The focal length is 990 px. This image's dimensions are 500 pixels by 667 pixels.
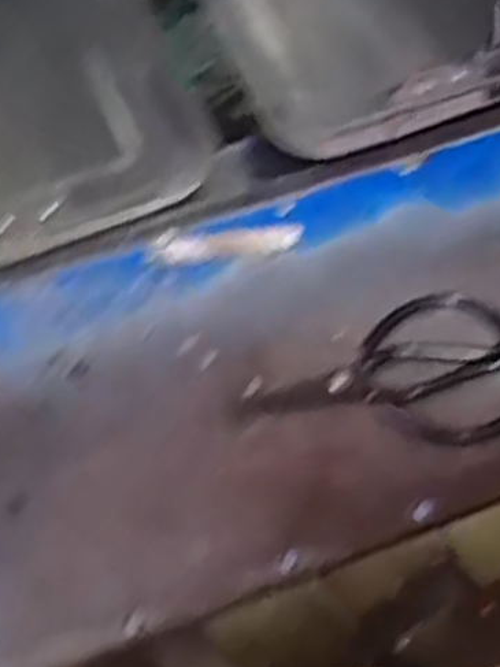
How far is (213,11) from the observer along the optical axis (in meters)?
0.723

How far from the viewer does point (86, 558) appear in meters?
0.607

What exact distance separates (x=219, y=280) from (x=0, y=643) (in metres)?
0.265

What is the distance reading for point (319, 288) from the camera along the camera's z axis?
67.1 cm

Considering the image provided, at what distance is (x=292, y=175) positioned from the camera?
702mm

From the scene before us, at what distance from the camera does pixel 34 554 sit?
0.605 m

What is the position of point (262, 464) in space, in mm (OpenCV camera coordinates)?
(8, 82, 618)

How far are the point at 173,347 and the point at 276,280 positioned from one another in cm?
8.3

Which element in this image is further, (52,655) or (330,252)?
(330,252)

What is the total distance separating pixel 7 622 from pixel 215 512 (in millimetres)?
139

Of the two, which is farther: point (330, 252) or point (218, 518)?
point (330, 252)

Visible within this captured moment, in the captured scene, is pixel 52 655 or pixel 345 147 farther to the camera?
pixel 345 147

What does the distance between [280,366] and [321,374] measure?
28 millimetres

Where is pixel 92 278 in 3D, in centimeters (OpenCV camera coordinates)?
(-10.4, -3.6, 65.1)

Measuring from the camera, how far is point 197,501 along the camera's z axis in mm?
617

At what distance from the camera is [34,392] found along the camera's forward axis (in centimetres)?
63.4

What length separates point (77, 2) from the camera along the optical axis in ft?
2.755

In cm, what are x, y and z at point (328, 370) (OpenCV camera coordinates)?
(5.2, 2.5, 65.7)

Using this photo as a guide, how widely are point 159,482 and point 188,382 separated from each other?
0.067 metres

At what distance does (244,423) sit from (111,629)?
149mm

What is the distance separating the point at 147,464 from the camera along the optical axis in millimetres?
629
